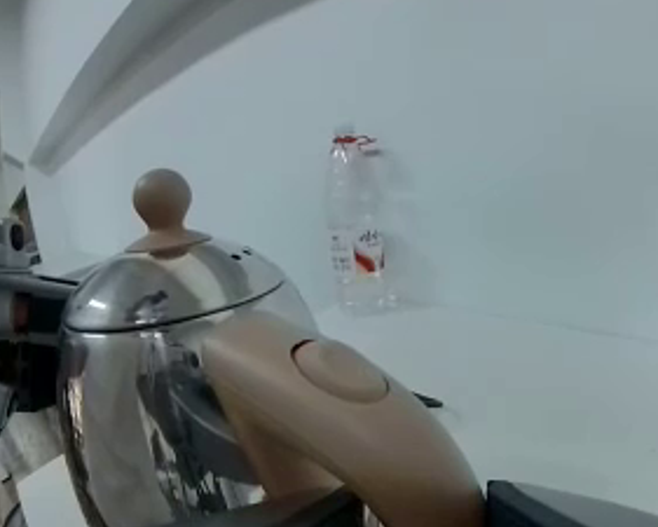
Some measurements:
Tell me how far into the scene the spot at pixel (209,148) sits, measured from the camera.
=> 90.6 centimetres.
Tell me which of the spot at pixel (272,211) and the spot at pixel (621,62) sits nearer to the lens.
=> The spot at pixel (621,62).
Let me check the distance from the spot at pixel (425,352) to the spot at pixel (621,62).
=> 45.1 centimetres.
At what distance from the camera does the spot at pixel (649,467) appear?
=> 18.6 centimetres.
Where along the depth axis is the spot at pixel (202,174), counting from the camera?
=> 96.0 centimetres.
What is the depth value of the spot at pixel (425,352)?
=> 45.0 centimetres.
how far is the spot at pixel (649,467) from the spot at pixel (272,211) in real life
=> 78.0 centimetres.
